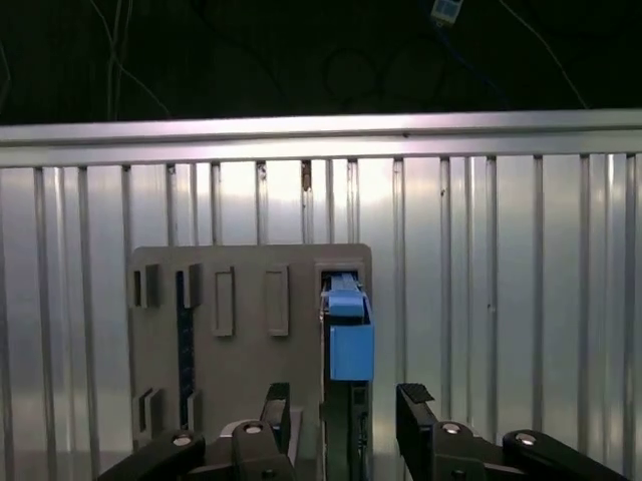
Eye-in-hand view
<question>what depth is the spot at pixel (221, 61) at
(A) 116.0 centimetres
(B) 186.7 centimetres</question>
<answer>A</answer>
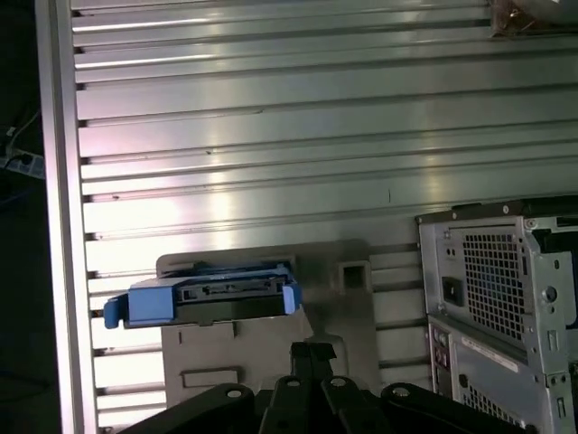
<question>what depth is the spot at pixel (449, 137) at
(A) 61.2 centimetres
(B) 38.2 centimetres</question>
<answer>B</answer>
